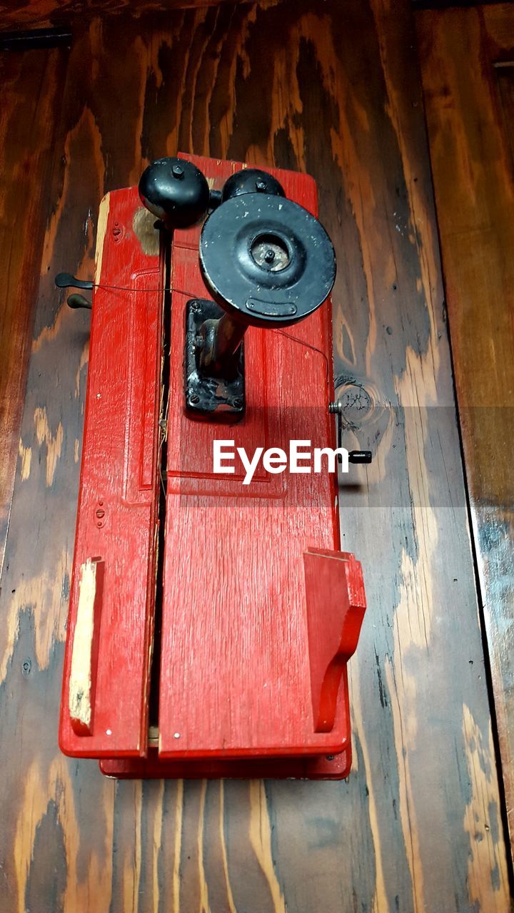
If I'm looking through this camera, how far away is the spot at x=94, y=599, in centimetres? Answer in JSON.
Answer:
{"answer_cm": 76.1}
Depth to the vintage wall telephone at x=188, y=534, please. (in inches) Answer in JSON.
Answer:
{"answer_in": 30.3}
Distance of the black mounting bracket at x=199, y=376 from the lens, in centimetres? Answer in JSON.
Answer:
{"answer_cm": 81.1}
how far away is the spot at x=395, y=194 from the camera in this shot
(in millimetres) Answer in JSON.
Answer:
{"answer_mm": 1097}
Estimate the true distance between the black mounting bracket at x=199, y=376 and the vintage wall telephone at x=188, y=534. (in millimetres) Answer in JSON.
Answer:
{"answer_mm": 128}
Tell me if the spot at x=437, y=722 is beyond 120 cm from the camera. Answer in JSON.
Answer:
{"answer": false}
